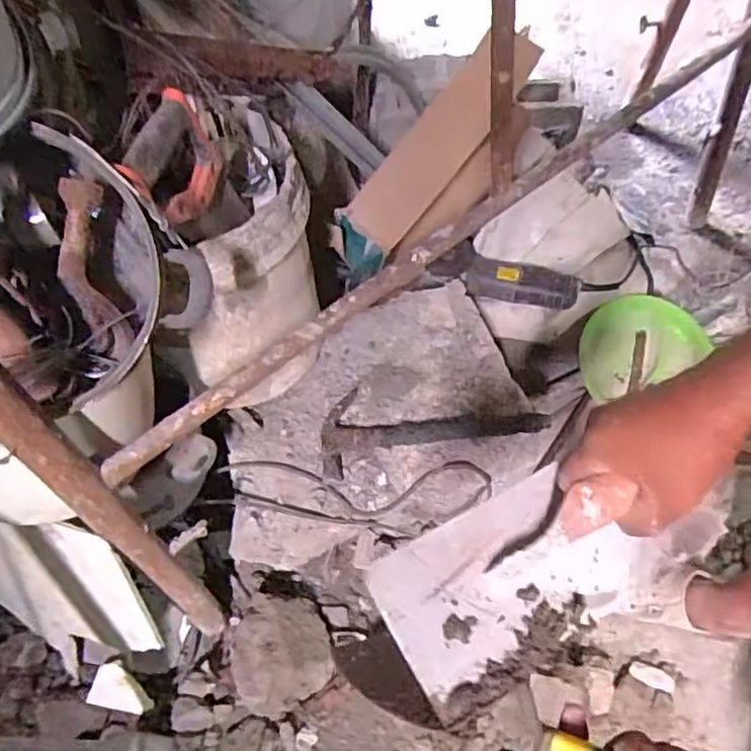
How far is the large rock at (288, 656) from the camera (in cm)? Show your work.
Opposite edges: (275, 596), (275, 719)
Actual span ~ 16.5 cm
Span in pixels = 719 - 596 = 123 px
Focal length ~ 630 px
Depth = focal length * actual span / span in pixels = 630 * 16.5 / 123 = 84.5 cm
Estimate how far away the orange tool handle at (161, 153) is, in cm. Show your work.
Opposite edges: (142, 126), (214, 200)
Actual span ~ 10.3 cm
Span in pixels = sqrt((214 - 142)**2 + (200 - 126)**2) = 103 px
Depth = focal length * actual span / span in pixels = 630 * 10.3 / 103 = 63.0 cm
